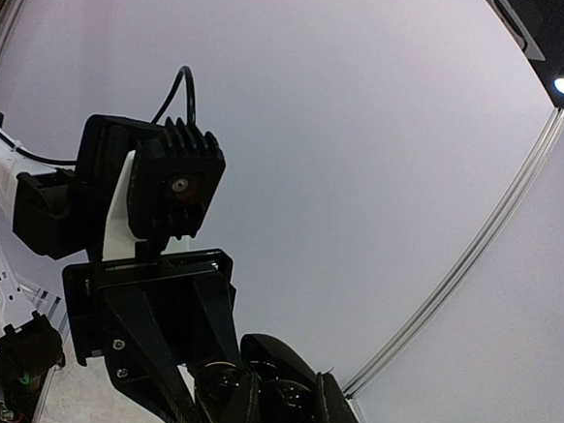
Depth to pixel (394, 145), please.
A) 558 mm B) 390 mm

A

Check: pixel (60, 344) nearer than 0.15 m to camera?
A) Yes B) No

B

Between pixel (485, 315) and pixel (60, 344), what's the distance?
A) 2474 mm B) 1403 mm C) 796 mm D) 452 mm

C

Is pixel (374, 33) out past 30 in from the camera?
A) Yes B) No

B

